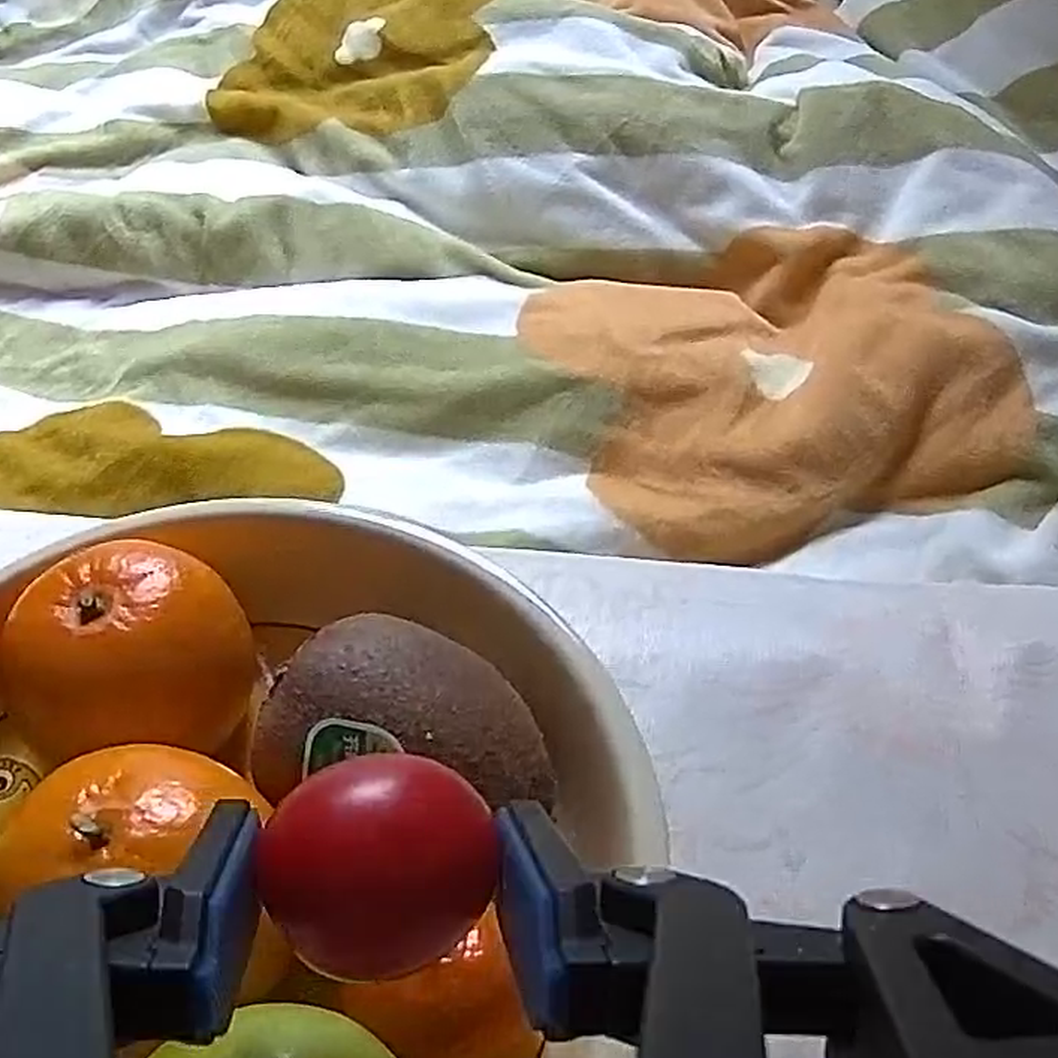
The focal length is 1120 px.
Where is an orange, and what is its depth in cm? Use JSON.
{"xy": [126, 651], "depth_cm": 23.0}
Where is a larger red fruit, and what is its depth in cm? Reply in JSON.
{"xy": [377, 865], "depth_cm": 12.6}
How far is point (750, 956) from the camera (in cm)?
8.2
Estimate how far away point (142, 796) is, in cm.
19.6
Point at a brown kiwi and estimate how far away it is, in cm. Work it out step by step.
Position in the image: (397, 699)
Endpoints: (260, 707), (532, 711)
Apparent span = sqrt((532 - 260)^2 + (711 - 707)^2) = 272 px
Real span ≈ 5.3 cm
Distance from the camera = focal length * real span / apparent span = 1120 * 5.3 / 272 = 21.8 cm
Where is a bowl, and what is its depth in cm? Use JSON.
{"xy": [632, 744], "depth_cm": 20.6}
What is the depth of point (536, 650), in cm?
22.6
